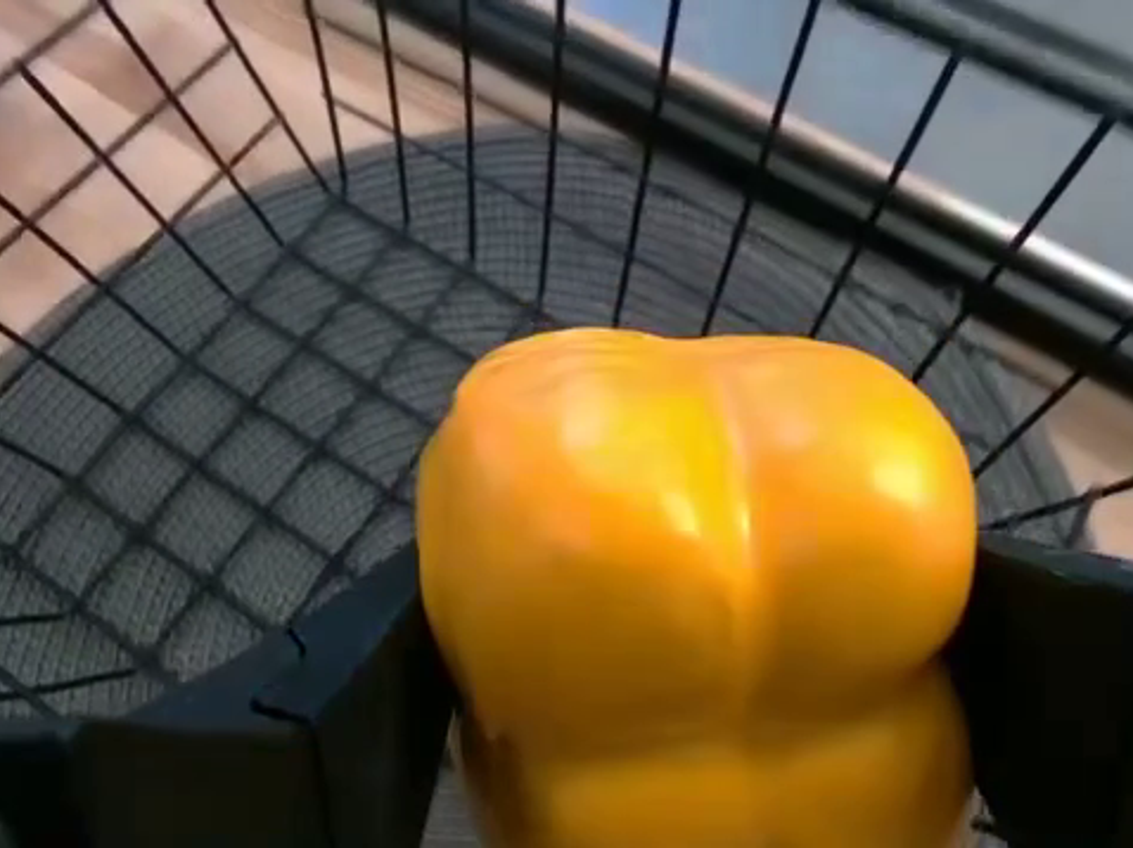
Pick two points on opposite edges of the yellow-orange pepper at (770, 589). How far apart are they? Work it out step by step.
True size ≈ 5.8 cm
Edge pixels: (420, 589), (970, 589)
Size in pixels = 970 − 420 = 550 px
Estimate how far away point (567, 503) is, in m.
0.072
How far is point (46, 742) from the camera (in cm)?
4.1
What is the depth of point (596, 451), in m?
0.074
